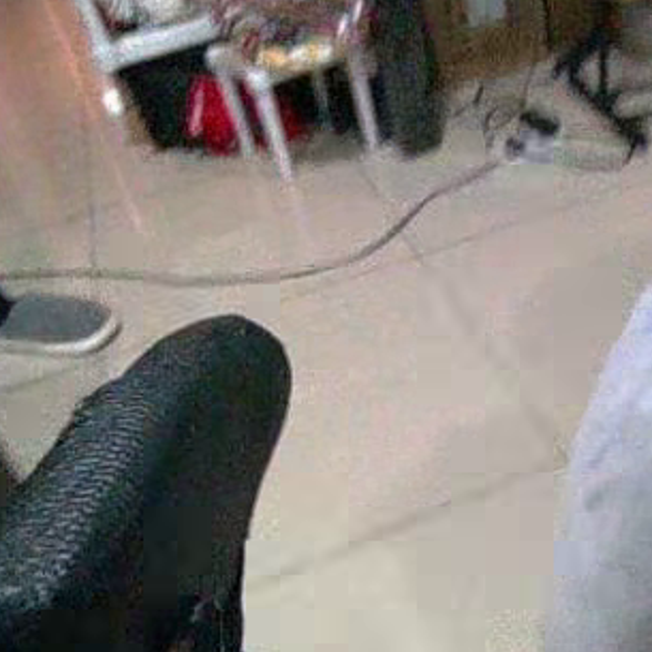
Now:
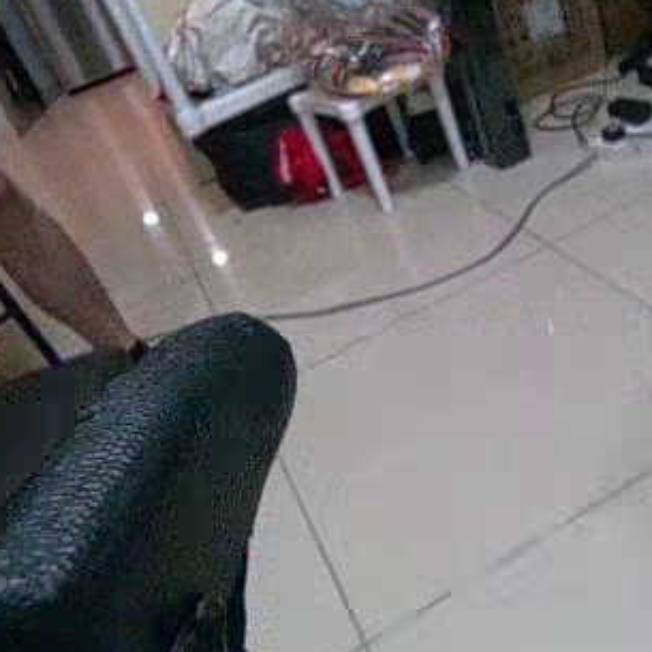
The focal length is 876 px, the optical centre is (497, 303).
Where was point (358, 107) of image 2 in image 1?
[265, 79]
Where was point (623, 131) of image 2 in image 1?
[525, 146]
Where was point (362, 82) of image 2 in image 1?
[271, 55]
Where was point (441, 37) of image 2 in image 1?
[360, 20]
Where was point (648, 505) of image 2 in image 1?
[409, 551]
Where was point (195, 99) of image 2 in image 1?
[116, 33]
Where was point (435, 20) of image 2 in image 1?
[358, 0]
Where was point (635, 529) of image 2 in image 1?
[390, 572]
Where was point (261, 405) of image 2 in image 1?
on the gripper
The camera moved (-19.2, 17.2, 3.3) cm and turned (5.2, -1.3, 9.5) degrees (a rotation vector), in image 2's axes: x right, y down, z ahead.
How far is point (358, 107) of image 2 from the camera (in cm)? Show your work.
Match in image 1: (265, 79)
Lens distortion: small
Without the rotation = (265, 79) rotated by (-5.2, 1.3, -9.5) degrees = (263, 201)
Parallax in x = 263 - 358 = -95 px
Pixels from centre = 263 - 497 = -234 px
Depth = (focal length * move right - pixels from centre * move ahead) / parallax = (876 * (-19.2) - (-234) * 3.3) / (-95) = (-16819.2 - (-772.2)) / (-95) = -16047 / (-95) = 168.9 cm
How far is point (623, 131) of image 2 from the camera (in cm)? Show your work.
Match in image 1: (525, 146)
Lens distortion: small
Without the rotation = (525, 146) rotated by (-5.2, 1.3, -9.5) degrees = (525, 222)
Parallax in x = 525 - 623 = -98 px
Pixels from centre = 525 - 497 = 28 px
Depth = (focal length * move right - pixels from centre * move ahead) / parallax = (876 * (-19.2) - 28 * 3.3) / (-98) = (-16819.2 - 92.4) / (-98) = -16911.6 / (-98) = 172.6 cm
